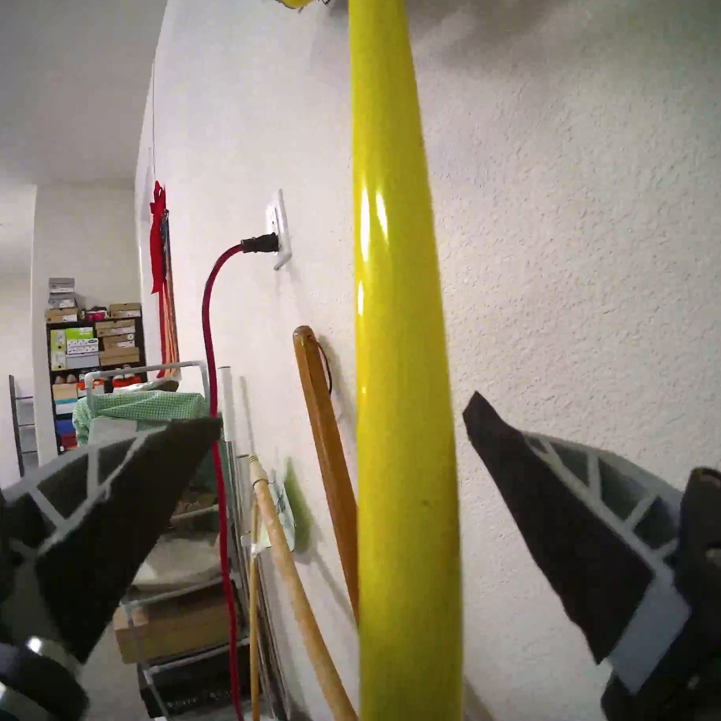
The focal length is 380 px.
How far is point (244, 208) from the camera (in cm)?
76.2
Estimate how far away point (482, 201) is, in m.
0.291
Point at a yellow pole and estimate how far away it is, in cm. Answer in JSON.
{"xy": [408, 507], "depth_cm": 8.0}
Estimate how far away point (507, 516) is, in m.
0.284
